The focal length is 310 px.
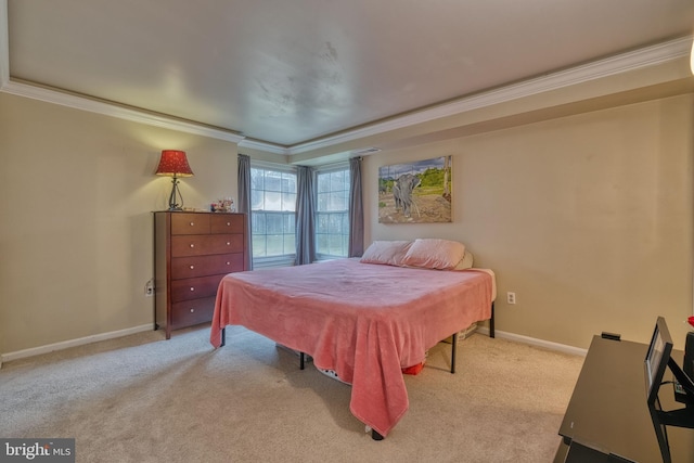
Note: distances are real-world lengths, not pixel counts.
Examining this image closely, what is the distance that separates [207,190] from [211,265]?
1009 millimetres

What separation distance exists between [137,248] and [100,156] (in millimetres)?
969

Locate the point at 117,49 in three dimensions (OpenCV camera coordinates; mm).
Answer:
(-1545, -1227, 2111)

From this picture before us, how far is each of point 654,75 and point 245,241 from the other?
3847 millimetres

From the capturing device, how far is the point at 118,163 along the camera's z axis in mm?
3182

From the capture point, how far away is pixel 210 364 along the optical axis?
101 inches

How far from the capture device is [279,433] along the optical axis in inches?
67.9

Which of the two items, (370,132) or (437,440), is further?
(370,132)

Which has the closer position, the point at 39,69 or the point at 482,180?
the point at 39,69

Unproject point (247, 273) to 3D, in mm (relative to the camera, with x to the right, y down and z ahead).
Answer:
(-895, 382, 2828)

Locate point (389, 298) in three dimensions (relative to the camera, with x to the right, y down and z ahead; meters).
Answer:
(0.27, 0.42, 1.97)

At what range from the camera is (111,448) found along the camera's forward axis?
62.7 inches

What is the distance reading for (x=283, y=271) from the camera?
300 cm

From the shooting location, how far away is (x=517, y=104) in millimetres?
2656

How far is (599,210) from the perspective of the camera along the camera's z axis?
2.62 meters

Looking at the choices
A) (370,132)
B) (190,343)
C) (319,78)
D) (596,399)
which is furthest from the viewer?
(370,132)

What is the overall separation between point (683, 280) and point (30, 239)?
522cm

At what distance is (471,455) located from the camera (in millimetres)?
1551

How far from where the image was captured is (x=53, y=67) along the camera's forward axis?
237 centimetres

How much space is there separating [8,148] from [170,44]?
71.1 inches

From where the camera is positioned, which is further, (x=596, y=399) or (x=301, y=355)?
(x=301, y=355)

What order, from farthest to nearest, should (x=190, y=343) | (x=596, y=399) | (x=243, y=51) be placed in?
(x=190, y=343), (x=243, y=51), (x=596, y=399)

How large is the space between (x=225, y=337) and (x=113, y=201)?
1.78 metres
